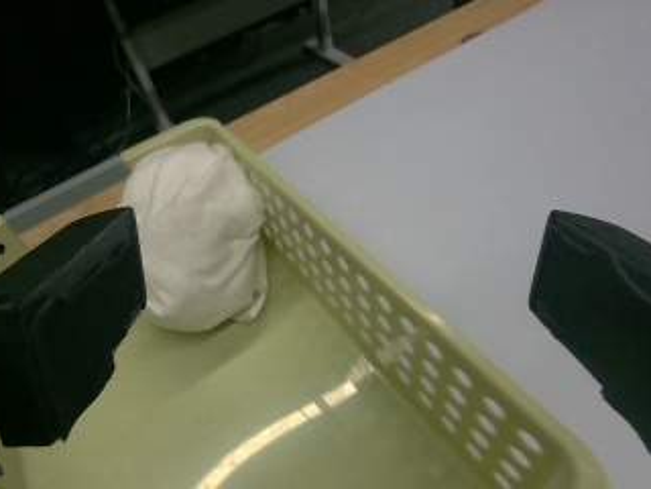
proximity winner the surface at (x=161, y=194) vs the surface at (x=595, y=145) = surface at (x=161, y=194)
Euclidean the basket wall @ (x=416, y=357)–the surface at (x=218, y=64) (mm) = 2072
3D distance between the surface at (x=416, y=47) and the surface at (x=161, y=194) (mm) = 397
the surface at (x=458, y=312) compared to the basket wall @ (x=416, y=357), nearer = basket wall @ (x=416, y=357)
